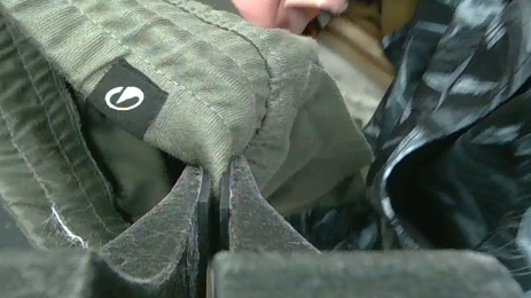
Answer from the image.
Query: Find the true width of the small black tag at 129,97. In cm, please.
Result: about 1.8 centimetres
Query: what depth is the small black tag at 129,97 at
In cm, please.
Result: about 13.5 centimetres
